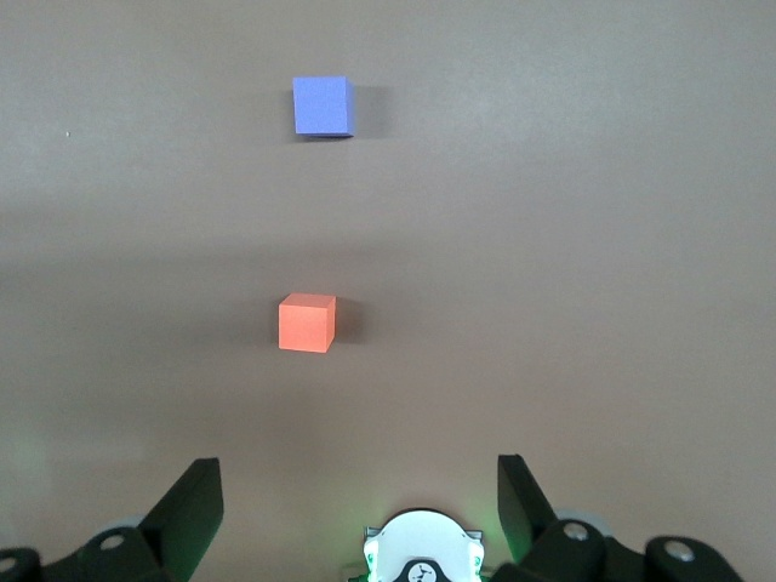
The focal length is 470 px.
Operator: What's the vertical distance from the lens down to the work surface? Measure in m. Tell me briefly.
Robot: The lens's height over the work surface is 0.619 m.
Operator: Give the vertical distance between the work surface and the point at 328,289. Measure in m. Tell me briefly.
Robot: Measured up from the work surface, the point at 328,289 is at 0.000 m.
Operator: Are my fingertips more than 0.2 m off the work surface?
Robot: Yes.
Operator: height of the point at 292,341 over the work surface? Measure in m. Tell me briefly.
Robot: Measured up from the work surface, the point at 292,341 is at 0.061 m.
